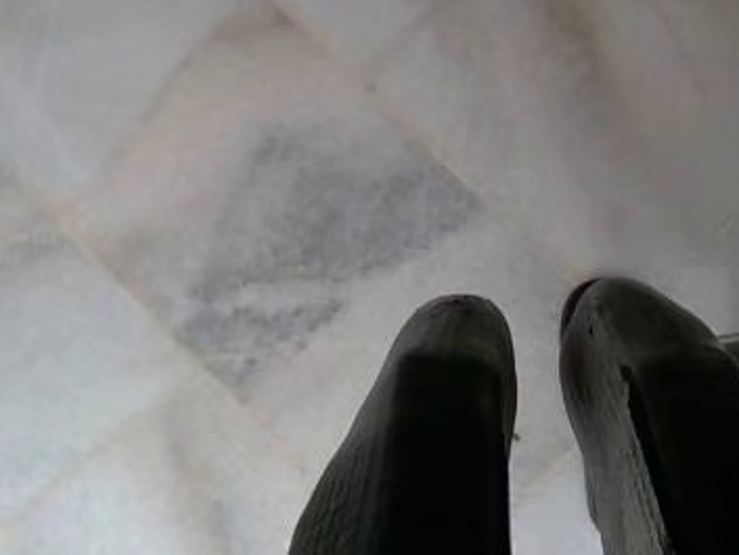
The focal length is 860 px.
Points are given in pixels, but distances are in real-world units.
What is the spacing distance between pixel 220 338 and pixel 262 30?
0.813 ft

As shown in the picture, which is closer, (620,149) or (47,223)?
(620,149)

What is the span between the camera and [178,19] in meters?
0.70

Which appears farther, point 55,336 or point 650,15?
point 55,336

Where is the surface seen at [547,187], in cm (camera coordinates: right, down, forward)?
(13.8, -6.9, 64.3)

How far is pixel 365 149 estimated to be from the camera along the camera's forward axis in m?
0.67

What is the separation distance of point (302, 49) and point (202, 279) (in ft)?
0.66

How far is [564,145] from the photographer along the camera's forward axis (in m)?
0.64

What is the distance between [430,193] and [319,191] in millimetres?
88

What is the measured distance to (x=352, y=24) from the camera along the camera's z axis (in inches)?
26.54

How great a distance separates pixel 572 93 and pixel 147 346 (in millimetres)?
394

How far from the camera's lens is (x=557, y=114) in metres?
0.64

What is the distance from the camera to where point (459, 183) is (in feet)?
2.15

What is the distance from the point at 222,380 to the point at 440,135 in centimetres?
26.0

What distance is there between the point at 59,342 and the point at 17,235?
0.10 m

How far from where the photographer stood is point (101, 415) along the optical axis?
2.368 ft

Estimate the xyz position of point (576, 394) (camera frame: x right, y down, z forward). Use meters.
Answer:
(0.021, 0.012, 0.083)

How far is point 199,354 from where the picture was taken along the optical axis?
70.2 cm

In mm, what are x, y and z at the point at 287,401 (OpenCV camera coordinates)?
(-62, 98, 686)

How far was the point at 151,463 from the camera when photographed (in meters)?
0.71
